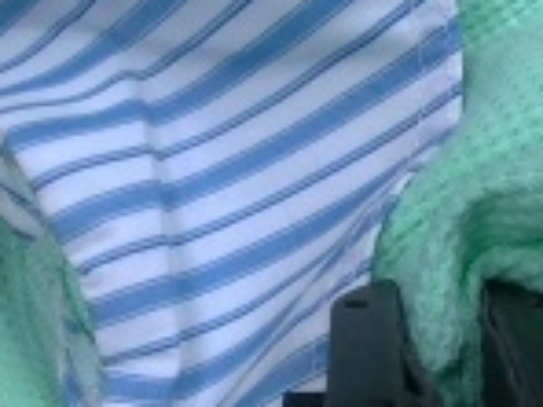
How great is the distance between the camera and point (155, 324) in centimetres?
13.5

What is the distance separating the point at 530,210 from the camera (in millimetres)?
95

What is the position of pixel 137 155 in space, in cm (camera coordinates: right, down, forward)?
(-2.2, -0.8, 14.2)

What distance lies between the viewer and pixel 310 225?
136mm

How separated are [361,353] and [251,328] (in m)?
0.052

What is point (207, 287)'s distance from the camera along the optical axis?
140 mm

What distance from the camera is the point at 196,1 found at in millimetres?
133

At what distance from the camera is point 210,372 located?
13.7 cm

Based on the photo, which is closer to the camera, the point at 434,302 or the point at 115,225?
the point at 434,302

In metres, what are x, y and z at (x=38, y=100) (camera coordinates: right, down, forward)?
(-0.038, -0.017, 0.142)

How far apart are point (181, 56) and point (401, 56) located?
39mm

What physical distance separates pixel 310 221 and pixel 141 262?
0.029 meters

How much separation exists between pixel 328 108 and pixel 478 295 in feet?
0.149

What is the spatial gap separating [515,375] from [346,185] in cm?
5.8

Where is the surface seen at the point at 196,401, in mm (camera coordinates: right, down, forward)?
(-13, 34, 137)

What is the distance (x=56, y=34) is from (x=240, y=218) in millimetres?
44

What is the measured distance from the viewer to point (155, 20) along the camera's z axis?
138mm

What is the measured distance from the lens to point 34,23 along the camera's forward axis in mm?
145

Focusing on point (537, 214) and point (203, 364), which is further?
point (203, 364)

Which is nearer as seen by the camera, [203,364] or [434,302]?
[434,302]

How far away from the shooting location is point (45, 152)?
0.136 metres
